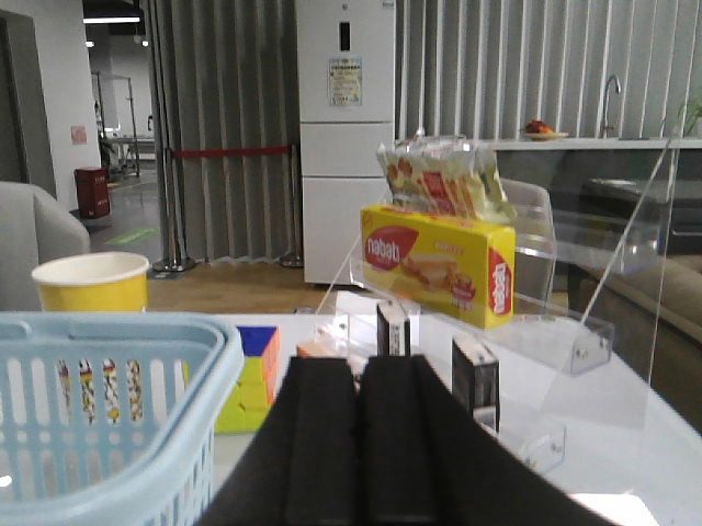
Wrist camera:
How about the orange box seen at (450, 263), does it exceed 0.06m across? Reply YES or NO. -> YES.
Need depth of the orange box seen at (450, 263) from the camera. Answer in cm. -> 51.7
